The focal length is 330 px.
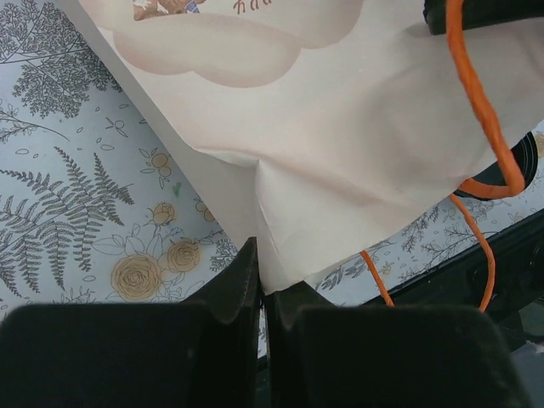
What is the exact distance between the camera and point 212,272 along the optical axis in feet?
0.94

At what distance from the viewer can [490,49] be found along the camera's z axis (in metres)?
0.12

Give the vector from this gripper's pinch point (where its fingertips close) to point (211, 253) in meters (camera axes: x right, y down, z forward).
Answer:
(-0.045, 0.022, 0.138)

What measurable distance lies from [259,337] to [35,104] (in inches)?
10.18

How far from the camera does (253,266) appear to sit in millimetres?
107

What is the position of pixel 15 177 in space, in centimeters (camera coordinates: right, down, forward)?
(-18.8, -2.3, 24.8)

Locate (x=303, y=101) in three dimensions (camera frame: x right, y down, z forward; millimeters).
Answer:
(13, -36, 113)

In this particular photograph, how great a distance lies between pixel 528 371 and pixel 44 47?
585 millimetres

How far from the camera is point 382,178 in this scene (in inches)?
4.23

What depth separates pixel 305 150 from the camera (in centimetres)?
10.7

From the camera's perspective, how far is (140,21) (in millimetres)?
114

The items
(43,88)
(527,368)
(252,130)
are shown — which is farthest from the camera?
(527,368)

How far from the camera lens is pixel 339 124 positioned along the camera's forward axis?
0.367ft

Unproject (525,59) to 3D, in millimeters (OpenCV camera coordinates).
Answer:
(91, -52, 115)

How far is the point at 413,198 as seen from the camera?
0.11m

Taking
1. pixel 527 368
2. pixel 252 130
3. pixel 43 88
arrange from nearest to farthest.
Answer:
pixel 252 130 < pixel 43 88 < pixel 527 368

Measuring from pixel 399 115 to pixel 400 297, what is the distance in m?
0.27

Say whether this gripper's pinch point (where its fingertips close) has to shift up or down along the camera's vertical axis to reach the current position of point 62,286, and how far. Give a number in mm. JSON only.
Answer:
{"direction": "down", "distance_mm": 45}

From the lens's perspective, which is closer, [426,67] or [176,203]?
[426,67]

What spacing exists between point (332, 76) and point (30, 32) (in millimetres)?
251

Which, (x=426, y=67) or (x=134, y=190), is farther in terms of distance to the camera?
(x=134, y=190)

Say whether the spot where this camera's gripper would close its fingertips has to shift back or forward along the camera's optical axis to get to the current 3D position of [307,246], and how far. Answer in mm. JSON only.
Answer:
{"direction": "back", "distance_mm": 56}

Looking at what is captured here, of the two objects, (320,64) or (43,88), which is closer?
(320,64)

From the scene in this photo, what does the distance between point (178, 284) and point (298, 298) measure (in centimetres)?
22.0

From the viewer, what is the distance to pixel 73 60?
0.831 ft

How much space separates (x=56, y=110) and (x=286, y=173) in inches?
9.32

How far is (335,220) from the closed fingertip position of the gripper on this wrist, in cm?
5.8
